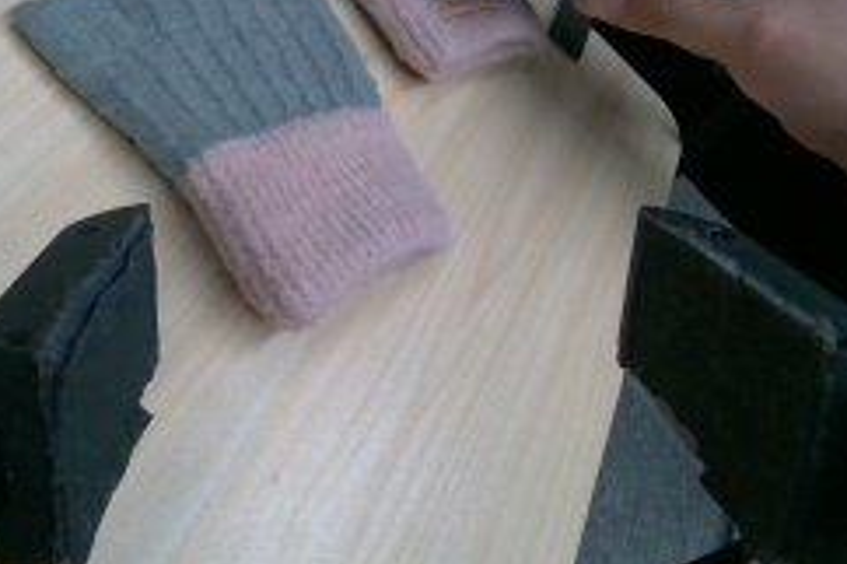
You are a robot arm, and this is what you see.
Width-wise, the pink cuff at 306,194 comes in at 5.0 centimetres.
